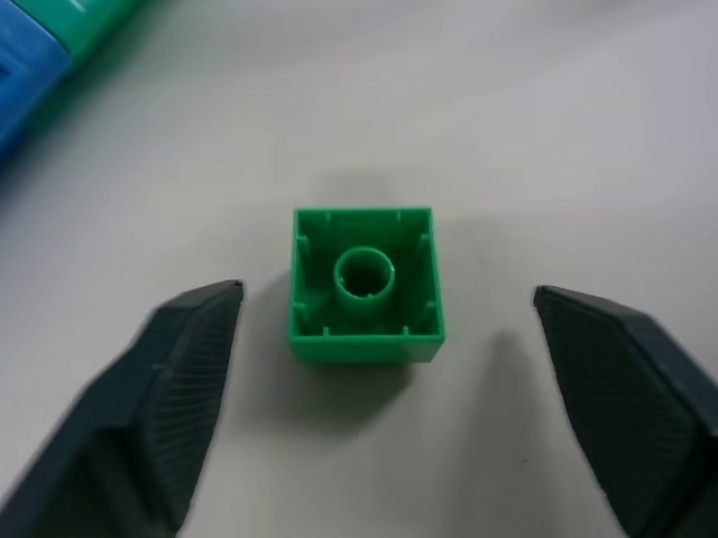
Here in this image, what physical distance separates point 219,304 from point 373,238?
0.133 feet

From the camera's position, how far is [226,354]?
0.089 meters

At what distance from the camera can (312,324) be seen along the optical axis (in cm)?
10.9

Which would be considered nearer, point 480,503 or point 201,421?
point 201,421

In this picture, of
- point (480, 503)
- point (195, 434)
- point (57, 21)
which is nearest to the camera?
point (195, 434)

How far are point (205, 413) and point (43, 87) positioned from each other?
0.368 ft

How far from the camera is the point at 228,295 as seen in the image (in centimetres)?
9.1

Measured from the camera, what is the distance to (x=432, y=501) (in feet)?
0.319

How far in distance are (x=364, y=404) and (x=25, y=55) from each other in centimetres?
13.2

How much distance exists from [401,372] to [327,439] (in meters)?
0.024

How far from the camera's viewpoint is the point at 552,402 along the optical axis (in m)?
0.104

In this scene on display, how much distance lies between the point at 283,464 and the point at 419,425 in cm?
3.2

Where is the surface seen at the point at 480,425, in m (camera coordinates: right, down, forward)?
(0.029, 0.036, 0.103)

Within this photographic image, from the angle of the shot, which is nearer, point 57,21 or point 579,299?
point 579,299

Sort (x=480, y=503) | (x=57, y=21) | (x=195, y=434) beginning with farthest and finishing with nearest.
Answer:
(x=57, y=21), (x=480, y=503), (x=195, y=434)

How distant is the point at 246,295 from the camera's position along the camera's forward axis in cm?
11.3

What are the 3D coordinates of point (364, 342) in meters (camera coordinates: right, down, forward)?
(0.001, 0.015, 0.091)

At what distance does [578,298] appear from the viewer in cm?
8.9

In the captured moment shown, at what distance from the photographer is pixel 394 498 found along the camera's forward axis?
0.320 feet

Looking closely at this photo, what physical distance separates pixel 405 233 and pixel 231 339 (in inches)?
1.82

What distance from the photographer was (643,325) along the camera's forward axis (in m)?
0.071

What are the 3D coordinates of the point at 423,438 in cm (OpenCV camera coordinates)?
(1.5, 3.9, 10.3)

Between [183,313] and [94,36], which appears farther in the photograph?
[94,36]
